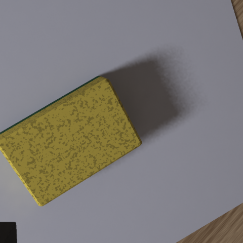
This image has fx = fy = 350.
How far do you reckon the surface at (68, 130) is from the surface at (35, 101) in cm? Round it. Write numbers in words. Four centimetres
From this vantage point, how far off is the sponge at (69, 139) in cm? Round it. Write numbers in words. Twenty-six centimetres
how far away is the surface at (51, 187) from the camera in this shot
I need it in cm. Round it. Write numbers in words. Twenty-seven centimetres
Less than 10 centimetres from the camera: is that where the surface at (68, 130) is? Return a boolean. False
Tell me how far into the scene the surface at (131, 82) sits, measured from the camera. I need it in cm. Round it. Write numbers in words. Thirty centimetres
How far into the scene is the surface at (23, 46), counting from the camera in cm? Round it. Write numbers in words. Twenty-seven centimetres
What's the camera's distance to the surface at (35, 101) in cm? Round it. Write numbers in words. Twenty-eight centimetres
